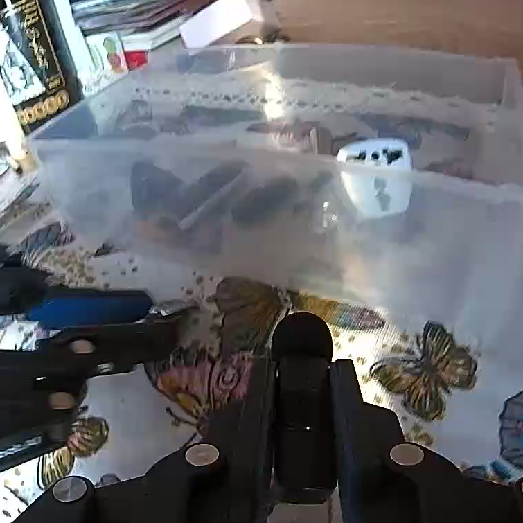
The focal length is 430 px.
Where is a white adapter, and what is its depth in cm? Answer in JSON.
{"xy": [374, 177], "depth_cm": 13.5}
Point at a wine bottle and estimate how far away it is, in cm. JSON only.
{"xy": [21, 18], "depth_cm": 26.1}
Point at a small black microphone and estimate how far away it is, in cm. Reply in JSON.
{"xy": [301, 357], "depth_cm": 12.4}
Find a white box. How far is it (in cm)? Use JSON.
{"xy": [226, 16], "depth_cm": 32.6}
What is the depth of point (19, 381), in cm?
10.6
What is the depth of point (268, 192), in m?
0.16
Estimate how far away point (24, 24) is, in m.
0.27
